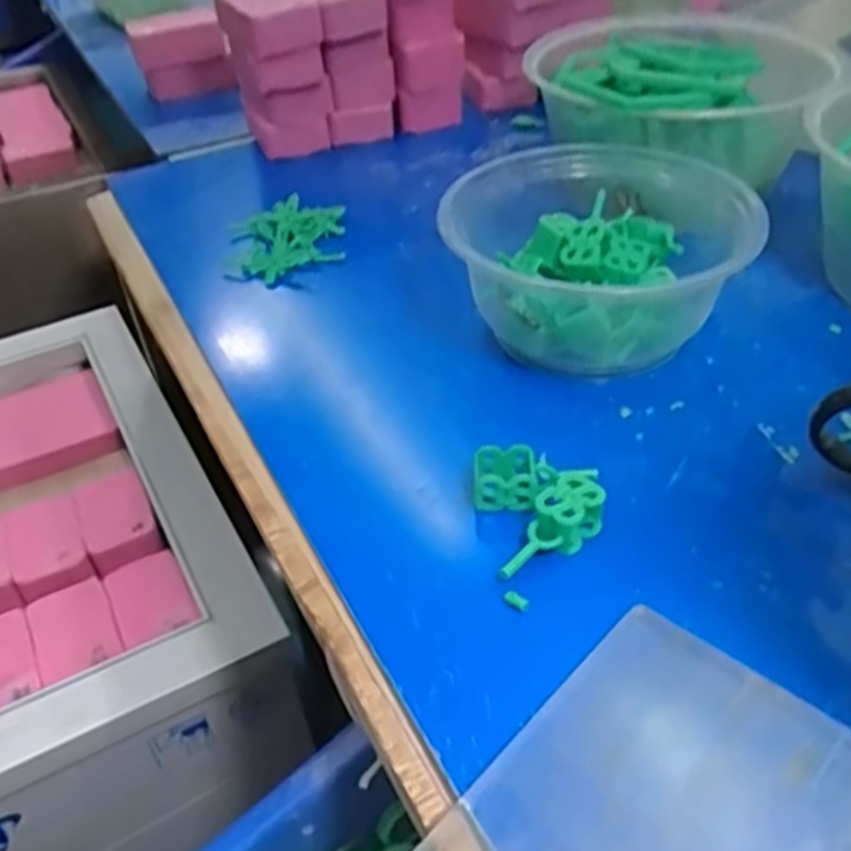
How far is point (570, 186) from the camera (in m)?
0.361
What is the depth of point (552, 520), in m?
0.293
